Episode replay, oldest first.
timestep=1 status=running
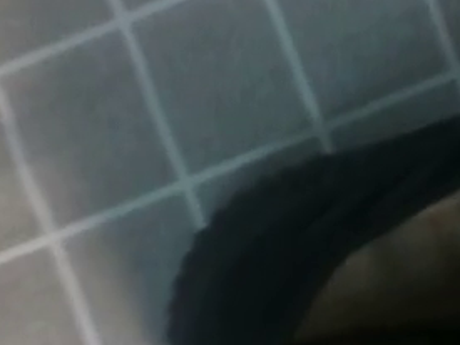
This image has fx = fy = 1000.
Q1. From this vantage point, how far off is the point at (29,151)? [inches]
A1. Around 11.1 inches.

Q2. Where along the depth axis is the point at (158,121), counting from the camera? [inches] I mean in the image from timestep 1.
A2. I'd estimate 10.9 inches.

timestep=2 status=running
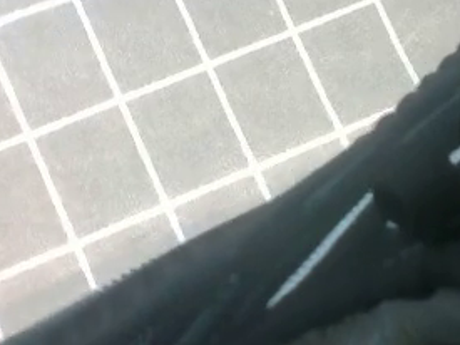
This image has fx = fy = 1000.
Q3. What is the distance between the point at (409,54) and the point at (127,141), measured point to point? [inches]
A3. My estimate is 4.9 inches.

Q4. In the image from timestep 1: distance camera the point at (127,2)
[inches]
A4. Looks like 11.0 inches.

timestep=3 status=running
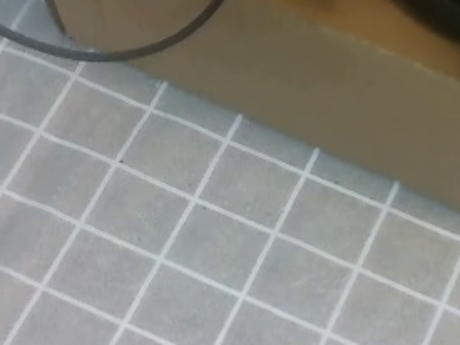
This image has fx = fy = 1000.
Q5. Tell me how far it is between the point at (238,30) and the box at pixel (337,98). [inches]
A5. I get 2.3 inches.

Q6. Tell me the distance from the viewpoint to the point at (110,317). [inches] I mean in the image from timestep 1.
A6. Roughly 10.8 inches from the viewpoint.

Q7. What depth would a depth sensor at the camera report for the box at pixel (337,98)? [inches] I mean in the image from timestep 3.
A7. Approximately 19.4 inches.

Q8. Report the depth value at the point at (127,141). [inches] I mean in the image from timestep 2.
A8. I'd say 16.3 inches.

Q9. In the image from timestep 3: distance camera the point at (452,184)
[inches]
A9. The point at (452,184) sits about 20.2 inches away.

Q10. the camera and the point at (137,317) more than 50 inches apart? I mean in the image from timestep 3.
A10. no

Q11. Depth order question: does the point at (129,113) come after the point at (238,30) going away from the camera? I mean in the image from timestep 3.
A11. yes

